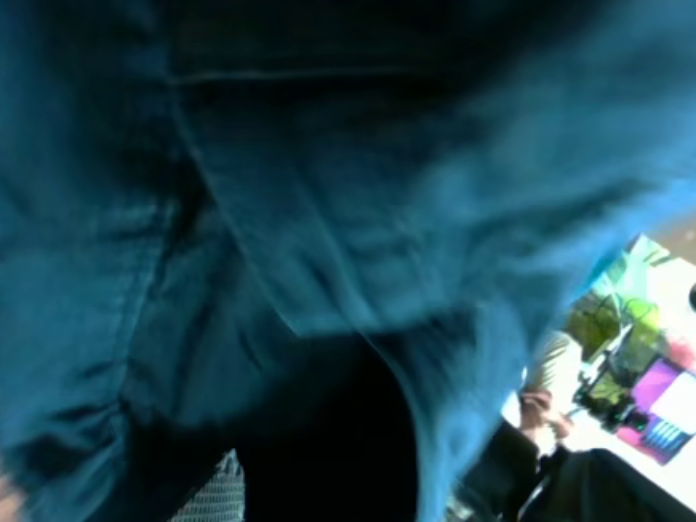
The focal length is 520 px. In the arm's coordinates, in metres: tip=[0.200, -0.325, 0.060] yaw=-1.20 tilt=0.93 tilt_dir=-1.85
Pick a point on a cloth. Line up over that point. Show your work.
Cloth: at (151, 181)
Spot straight below the gripper: (192, 257)
Gap right in the picture ~ 0.000 m
Gap up in the picture ~ 0.024 m
Picture right, in the arm's axes = (cos(yaw), sin(yaw)) = (cos(-1.20), sin(-1.20)) = (0.362, -0.932)
Picture up, in the arm's axes = (-sin(yaw), cos(yaw)) = (0.932, 0.362)
Move = gap right * picture right + gap up * picture up = 0.000 * (0.362, -0.932) + 0.024 * (0.932, 0.362) = (0.022, 0.009) m
New position = tip + move = (0.200, -0.325) + (0.022, 0.009) = (0.222, -0.316) m
Length of the move = sqrt(0.022**2 + 0.009**2) = 0.024 m
Lined up before moving (within 0.02 m)? 0.024 >= 0.02, so no
